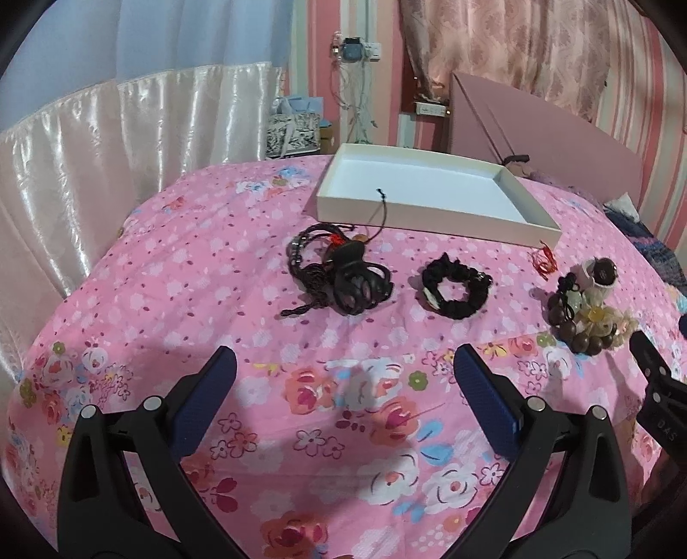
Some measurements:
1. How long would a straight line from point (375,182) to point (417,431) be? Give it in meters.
0.355
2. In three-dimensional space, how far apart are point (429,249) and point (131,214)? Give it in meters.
0.462
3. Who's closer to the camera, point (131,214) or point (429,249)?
point (429,249)
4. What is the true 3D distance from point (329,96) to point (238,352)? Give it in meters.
1.274
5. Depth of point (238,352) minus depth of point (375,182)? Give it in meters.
-0.220
